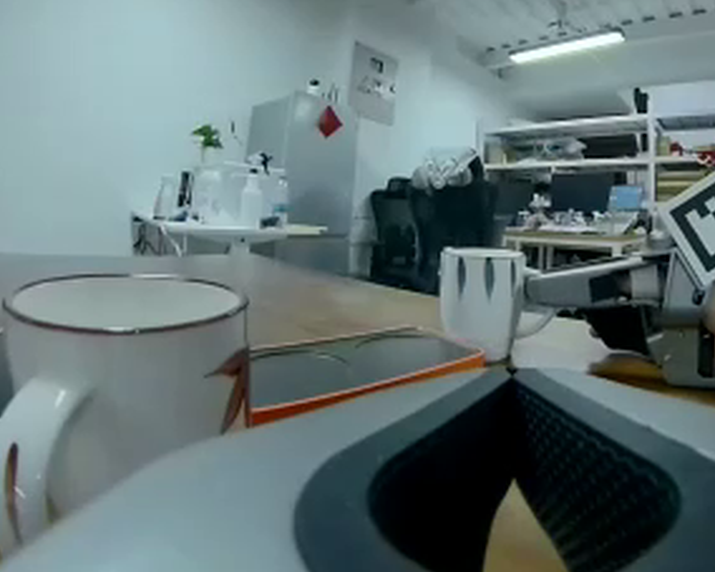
What depth would a depth sensor at the camera report for the surface at column 487, row 51?
A. 726 cm
B. 2745 cm
C. 374 cm
D. 1412 cm

C

Given 620 cm, is the surface at column 592, row 180 nearer the camera than that?
A. No
B. Yes

B

How far is the surface at column 487, row 51 from the surface at column 620, row 16?
A. 166 cm
B. 238 cm
C. 115 cm
D. 80 cm

A

What's the range from the camera to the surface at column 356, row 187?
A. 297 cm
B. 498 cm

A

Please report the distance between the lens and the surface at column 207, row 79.
A. 472 cm
B. 116 cm
C. 58 cm
D. 234 cm

D

How far is the surface at column 681, row 165 to the surface at column 356, row 187?
A. 280 cm
B. 565 cm

A

